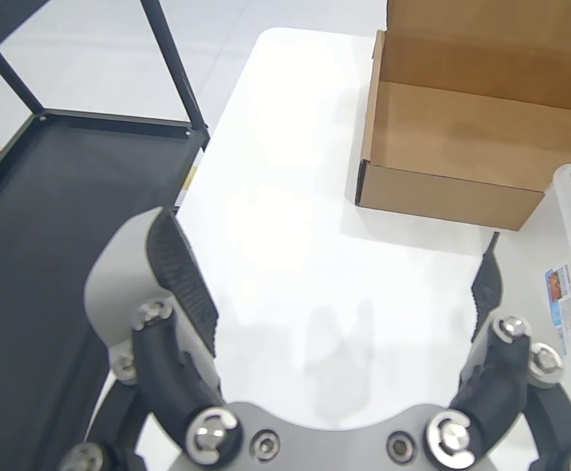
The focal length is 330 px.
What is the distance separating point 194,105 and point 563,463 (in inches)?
23.93

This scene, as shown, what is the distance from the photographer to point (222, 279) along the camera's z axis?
0.276 m

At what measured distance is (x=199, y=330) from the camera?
9.9cm

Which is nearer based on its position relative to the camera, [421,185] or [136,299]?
[136,299]

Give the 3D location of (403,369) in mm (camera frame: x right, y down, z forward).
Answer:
(87, 98, 235)

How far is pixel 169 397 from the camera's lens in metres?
0.073

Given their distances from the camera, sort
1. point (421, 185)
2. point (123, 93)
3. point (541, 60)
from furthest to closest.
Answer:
point (123, 93)
point (541, 60)
point (421, 185)

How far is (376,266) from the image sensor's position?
0.275 meters

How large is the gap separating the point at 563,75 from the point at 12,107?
62.91 inches

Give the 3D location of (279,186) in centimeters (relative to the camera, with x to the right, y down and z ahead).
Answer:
(-0.6, -4.8, 32.0)

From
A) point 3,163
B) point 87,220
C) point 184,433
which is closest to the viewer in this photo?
point 184,433

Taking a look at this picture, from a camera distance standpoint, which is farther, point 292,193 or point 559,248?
point 292,193

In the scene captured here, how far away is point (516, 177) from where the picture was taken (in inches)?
12.28

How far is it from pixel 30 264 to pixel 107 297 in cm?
53.9

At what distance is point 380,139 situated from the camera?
34.1cm

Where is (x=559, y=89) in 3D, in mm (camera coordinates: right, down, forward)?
(320, -170, 337)

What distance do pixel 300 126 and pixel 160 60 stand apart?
116.2cm

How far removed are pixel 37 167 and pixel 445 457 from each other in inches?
29.65

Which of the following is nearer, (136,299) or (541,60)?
(136,299)

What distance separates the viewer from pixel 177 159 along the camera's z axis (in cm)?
59.0

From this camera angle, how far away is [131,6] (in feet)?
4.851

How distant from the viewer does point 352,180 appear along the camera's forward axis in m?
0.320
